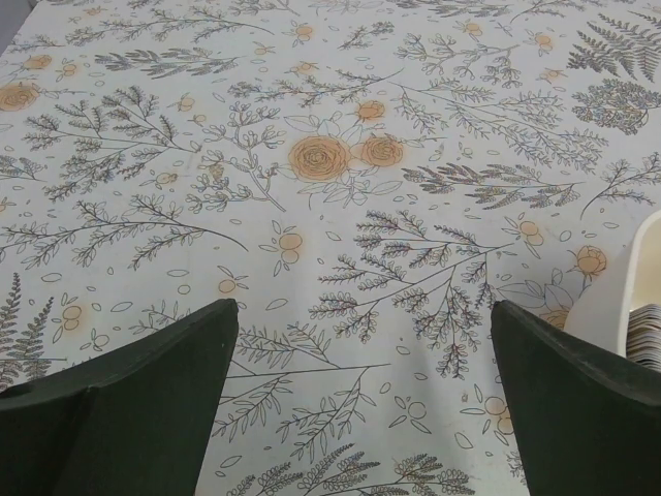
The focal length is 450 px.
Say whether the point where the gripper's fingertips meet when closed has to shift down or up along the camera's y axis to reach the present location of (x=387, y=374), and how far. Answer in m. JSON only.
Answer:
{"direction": "down", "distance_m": 0.040}

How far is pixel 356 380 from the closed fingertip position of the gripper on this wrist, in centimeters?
7.4

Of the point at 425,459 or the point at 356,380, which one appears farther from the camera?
the point at 356,380

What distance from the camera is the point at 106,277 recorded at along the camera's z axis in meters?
0.25

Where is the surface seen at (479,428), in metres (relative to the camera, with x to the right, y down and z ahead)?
(0.068, 0.082, 0.194)

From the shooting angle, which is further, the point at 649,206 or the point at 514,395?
the point at 649,206

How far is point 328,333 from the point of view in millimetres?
223

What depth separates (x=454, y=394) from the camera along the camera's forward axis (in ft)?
0.67

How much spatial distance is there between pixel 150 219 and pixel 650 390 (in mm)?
255

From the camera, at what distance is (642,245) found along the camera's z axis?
16.5 cm

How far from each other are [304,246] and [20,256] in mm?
155

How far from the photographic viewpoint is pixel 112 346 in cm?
22.6

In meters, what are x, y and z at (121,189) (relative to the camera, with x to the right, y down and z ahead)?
(-0.125, -0.035, 0.280)

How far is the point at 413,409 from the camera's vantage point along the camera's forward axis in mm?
200

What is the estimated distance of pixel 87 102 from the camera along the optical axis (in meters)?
0.32

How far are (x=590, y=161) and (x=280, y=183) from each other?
201 mm

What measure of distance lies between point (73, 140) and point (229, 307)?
224mm

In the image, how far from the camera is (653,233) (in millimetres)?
161

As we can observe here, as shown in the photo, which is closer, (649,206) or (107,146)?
(649,206)

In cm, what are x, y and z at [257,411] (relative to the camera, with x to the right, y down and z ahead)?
(-3.3, 7.5, 20.5)

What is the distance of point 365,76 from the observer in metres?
0.33

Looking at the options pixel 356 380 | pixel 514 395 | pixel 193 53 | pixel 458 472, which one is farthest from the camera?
pixel 193 53

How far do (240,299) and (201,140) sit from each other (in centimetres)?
12.2

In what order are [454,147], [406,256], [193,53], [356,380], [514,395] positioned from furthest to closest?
[193,53] > [454,147] > [406,256] > [356,380] > [514,395]

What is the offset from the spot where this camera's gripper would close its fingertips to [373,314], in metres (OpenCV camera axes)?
(0.010, 0.014, 0.079)

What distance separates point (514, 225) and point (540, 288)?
4.2cm

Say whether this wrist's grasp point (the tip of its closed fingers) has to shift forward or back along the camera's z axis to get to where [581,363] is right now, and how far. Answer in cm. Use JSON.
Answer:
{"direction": "back", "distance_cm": 6.1}
